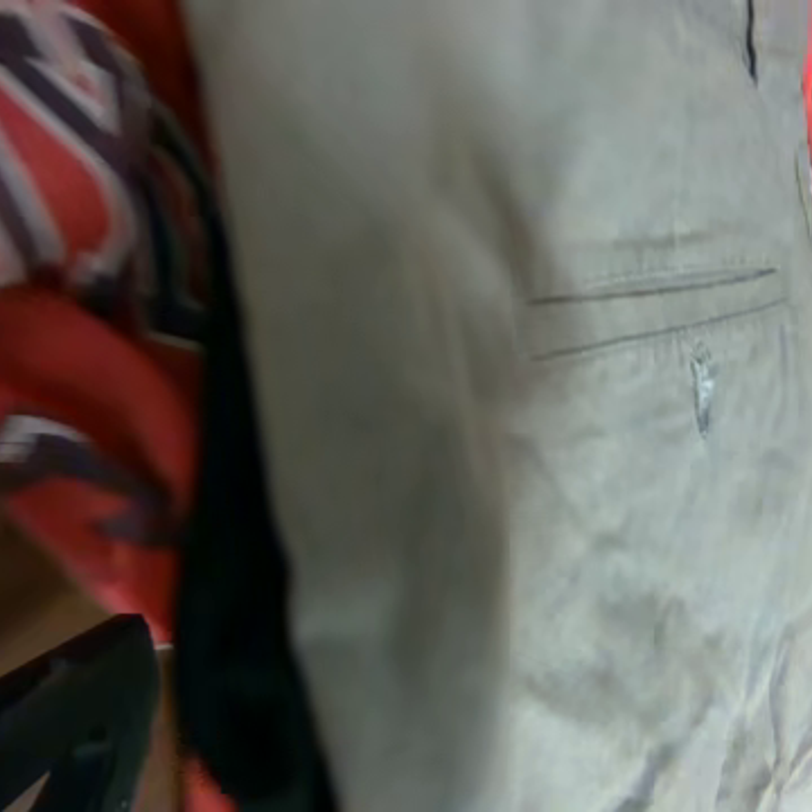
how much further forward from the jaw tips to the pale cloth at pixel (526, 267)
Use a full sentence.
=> For the fingertips to be even with the pale cloth at pixel (526, 267), the arm must advance 6.0 cm.
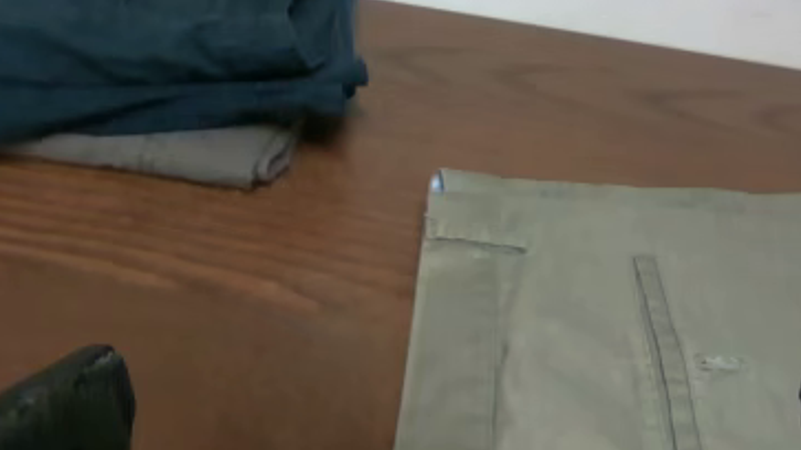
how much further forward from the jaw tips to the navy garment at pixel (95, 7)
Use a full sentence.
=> For the fingertips to be even with the navy garment at pixel (95, 7), the arm must advance 33.3 cm.
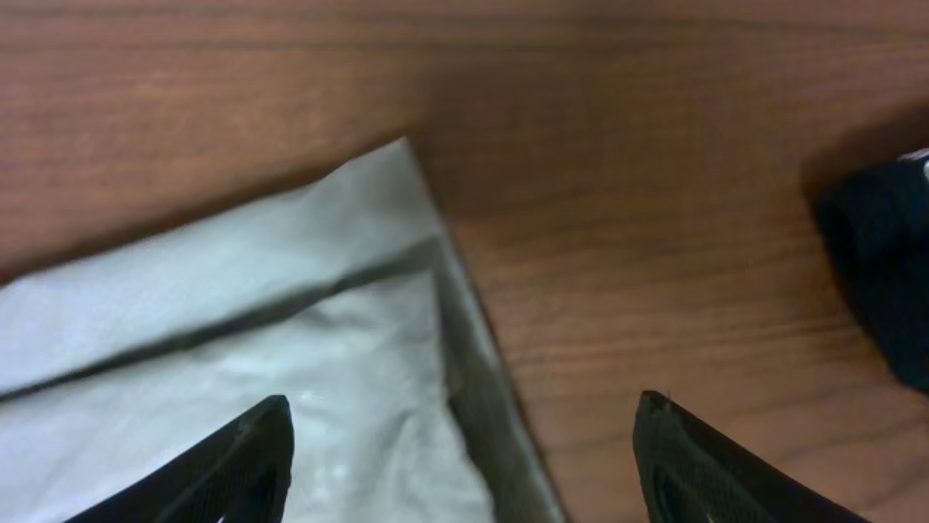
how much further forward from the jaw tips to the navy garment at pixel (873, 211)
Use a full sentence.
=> For the fingertips to be even with the navy garment at pixel (873, 211), the arm must advance 7.1 cm.
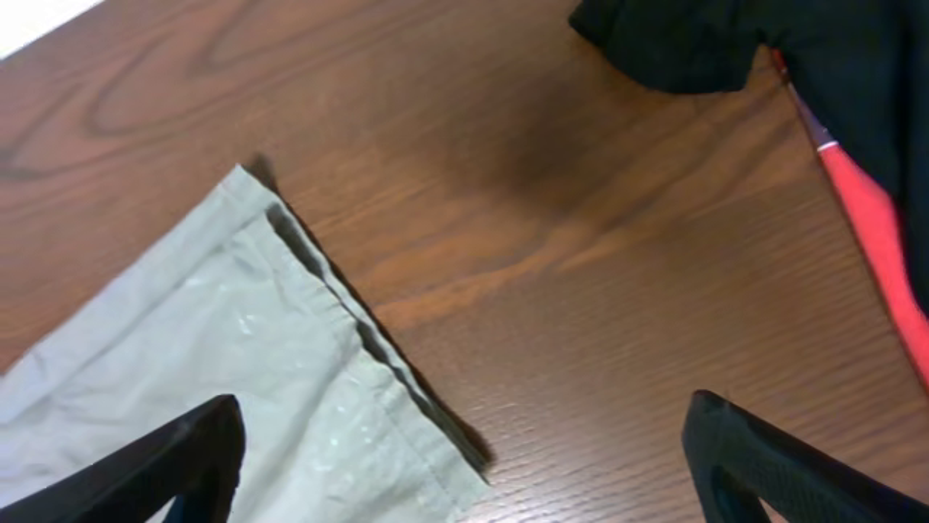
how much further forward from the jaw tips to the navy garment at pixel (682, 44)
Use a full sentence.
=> For the fingertips to be even with the navy garment at pixel (682, 44), the arm must advance 20.4 cm.
